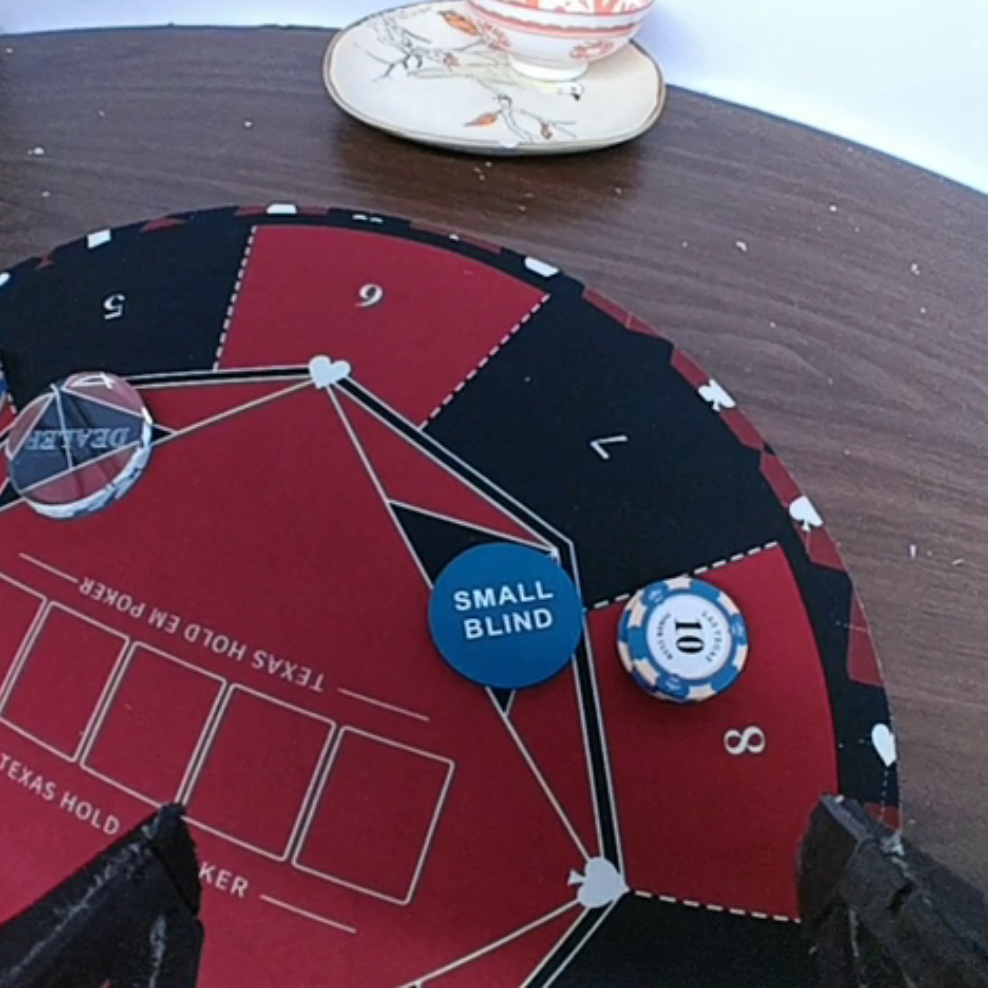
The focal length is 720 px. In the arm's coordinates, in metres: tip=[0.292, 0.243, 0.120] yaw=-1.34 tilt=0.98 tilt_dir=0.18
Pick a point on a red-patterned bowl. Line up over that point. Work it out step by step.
Red-patterned bowl: pixel (556, 22)
Going straight down, the gripper lands at: (479, 868)
Gap right in the picture ≈ 0.036 m
Gap up in the picture ≈ 0.372 m
Picture right, in the arm's axes = (cos(yaw), sin(yaw)) = (cos(-1.34), sin(-1.34)) = (0.229, -0.973)
Picture up, in the arm's axes = (-sin(yaw), cos(yaw)) = (0.973, 0.229)
Move = gap right × picture right + gap up × picture up = 0.036 × (0.229, -0.973) + 0.372 × (0.973, 0.229) = (0.370, 0.050) m
Target = tip + move = (0.292, 0.243) + (0.370, 0.050) = (0.662, 0.293) m
Distance to move = √(0.370² + 0.050²) = 0.373 m
Lined up before moving (within 0.02 m)? 0.373 ≥ 0.02, so no
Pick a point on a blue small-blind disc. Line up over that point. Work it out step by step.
Blue small-blind disc: pixel (505, 609)
Going straight down, the gripper lands at: (479, 868)
Gap right in the picture ≈ 0.009 m
Gap up in the picture ≈ 0.080 m
Picture right, in the arm's axes = (cos(yaw), sin(yaw)) = (cos(-1.34), sin(-1.34)) = (0.229, -0.973)
Picture up, in the arm's axes = (-sin(yaw), cos(yaw)) = (0.973, 0.229)
Move = gap right × picture right + gap up × picture up = 0.009 × (0.229, -0.973) + 0.080 × (0.973, 0.229) = (0.080, 0.010) m
Target = tip + move = (0.292, 0.243) + (0.080, 0.010) = (0.372, 0.253) m
Distance to move = √(0.080² + 0.010²) = 0.081 m
Lined up before moving (within 0.02 m)? 0.081 ≥ 0.02, so no
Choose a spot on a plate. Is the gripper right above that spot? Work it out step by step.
Plate: pixel (410, 70)
Going straight down, the gripper lands at: (479, 868)
Gap right in the picture ≈ -0.044 m
Gap up in the picture ≈ 0.409 m
Picture right, in the arm's axes = (cos(yaw), sin(yaw)) = (cos(-1.34), sin(-1.34)) = (0.229, -0.973)
Picture up, in the arm's axes = (-sin(yaw), cos(yaw)) = (0.973, 0.229)
Move = gap right × picture right + gap up × picture up = -0.044 × (0.229, -0.973) + 0.409 × (0.973, 0.229) = (0.388, 0.136) m
Target = tip + move = (0.292, 0.243) + (0.388, 0.136) = (0.680, 0.379) m
Distance to move = √(0.388² + 0.136²) = 0.411 m
Lined up (within 0.02 m)? 0.411 ≥ 0.02, so no
